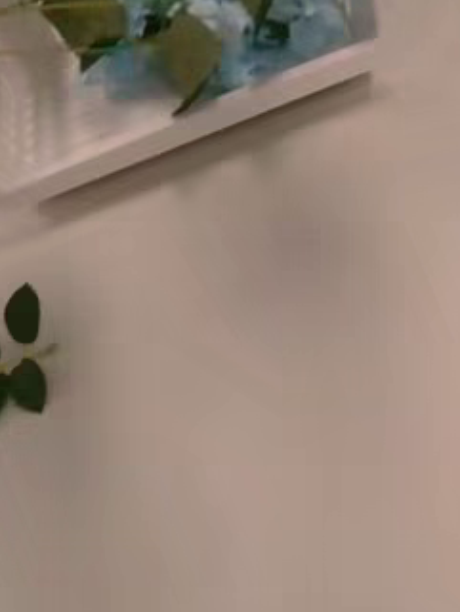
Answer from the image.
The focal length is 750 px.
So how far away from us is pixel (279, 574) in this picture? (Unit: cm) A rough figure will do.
38 cm
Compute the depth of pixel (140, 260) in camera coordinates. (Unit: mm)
569 mm
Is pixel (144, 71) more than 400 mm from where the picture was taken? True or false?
true
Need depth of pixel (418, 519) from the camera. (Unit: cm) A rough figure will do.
37 cm
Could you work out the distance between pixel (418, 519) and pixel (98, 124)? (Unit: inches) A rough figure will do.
19 in
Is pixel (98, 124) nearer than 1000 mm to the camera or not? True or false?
true
